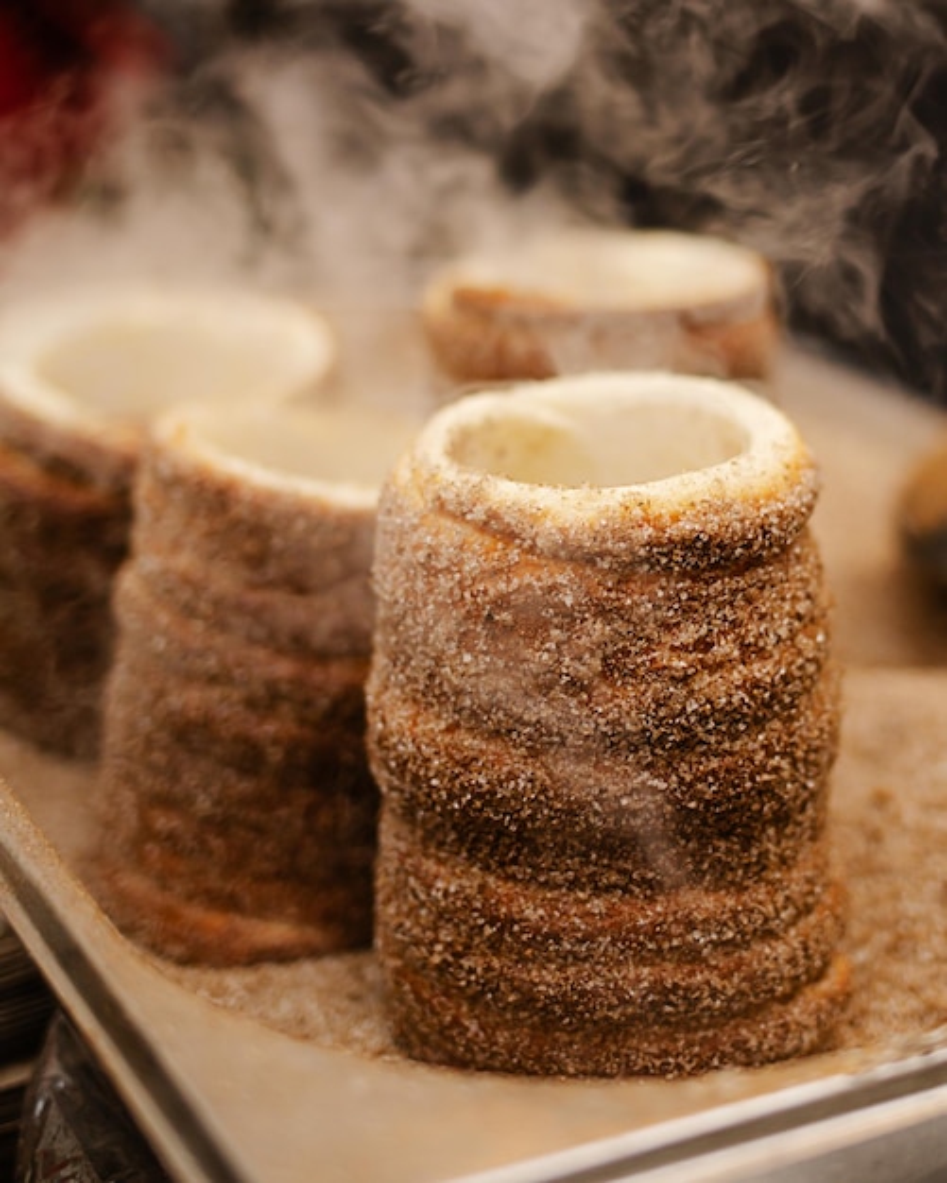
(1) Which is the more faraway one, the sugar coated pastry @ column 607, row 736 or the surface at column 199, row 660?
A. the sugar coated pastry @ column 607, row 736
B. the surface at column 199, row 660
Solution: B
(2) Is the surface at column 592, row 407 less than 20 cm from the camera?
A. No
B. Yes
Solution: A
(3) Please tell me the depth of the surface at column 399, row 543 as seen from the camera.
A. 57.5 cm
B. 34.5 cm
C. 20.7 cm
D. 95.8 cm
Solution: B
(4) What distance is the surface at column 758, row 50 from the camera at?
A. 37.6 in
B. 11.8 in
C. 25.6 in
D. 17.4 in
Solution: D
